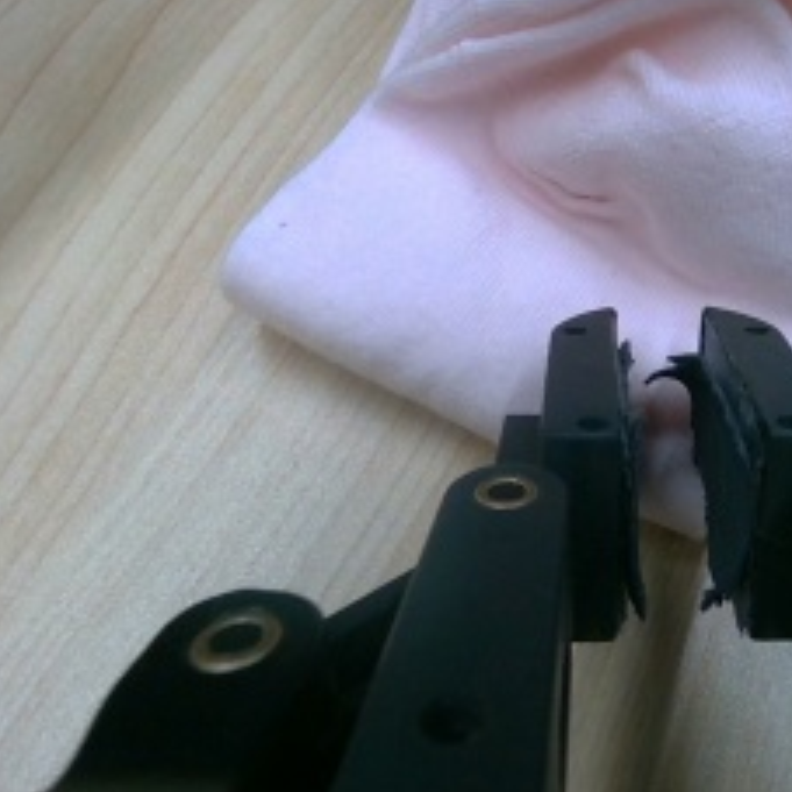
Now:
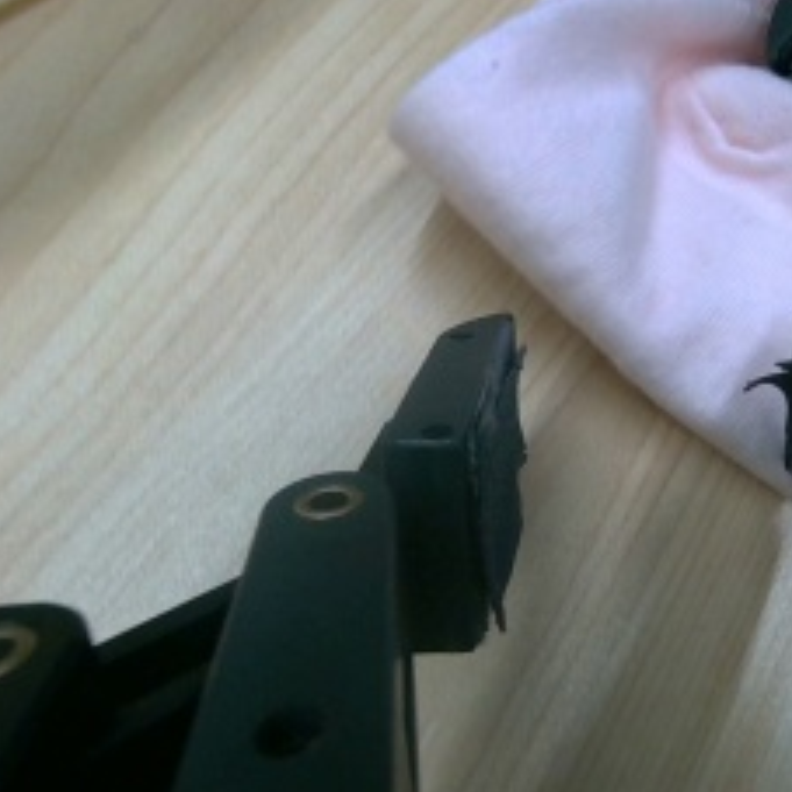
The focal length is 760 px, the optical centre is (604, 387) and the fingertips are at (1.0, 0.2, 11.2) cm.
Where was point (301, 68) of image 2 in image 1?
[152, 163]
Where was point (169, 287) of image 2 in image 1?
[31, 415]
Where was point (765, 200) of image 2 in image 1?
[623, 248]
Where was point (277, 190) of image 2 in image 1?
[135, 296]
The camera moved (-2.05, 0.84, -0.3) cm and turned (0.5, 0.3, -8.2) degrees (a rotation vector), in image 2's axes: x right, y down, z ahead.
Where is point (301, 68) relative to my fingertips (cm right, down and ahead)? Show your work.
Match in image 1: (152, 163)
Lens distortion: small
With the camera's turn undone = (152, 163) rotated by (-0.5, -0.3, 8.2) degrees = (184, 107)
Disparity in x = 184 − 301 = -117 px
Pixels from centre = 184 − 604 = -420 px
Depth = (focal length × move right − pixels from centre × move ahead) / disparity = (760 × (-2.05) − (-420) × (-0.3)) / (-117) = (-1558 − 126) / (-117) = -1684 / (-117) = 14.4 cm
Right of the camera = (x − centre x) × depth / focal length = (301 − 604) × 14.4 / 760 = -5.7 cm
Down from the camera = (y − centre y) × depth / focal length = (68 − 387) × 14.4 / 760 = -6.0 cm
From the fingertips = (right, down, depth) − fingertips = (-5.7, -6.0, 14.4) − (1.0, 0.2, 11.2) = (-6.7, -6.2, 3.2) cm
Between the fingers? no
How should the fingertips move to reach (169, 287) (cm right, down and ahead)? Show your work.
Match in image 1: (31, 415)
Lens distortion: small
With the camera's turn undone = (31, 415) rotated by (-0.5, -0.3, 8.2) degrees = (26, 339)
Disparity in x = 26 − 169 = -143 px
Pixels from centre = 26 − 604 = -578 px
Depth = (focal length × move right − pixels from centre × move ahead) / disparity = (760 × (-2.05) − (-578) × (-0.3)) / (-143) = (-1558 − 173.4) / (-143) = -1731.4 / (-143) = 12.1 cm
Right of the camera = (x − centre x) × depth / focal length = (169 − 604) × 12.1 / 760 = -6.9 cm
Down from the camera = (y − centre y) × depth / focal length = (287 − 387) × 12.1 / 760 = -1.6 cm
From the fingertips = (right, down, depth) − fingertips = (-6.9, -1.6, 12.1) − (1.0, 0.2, 11.2) = (-7.9, -1.8, 0.9) cm
Between the fingers? no
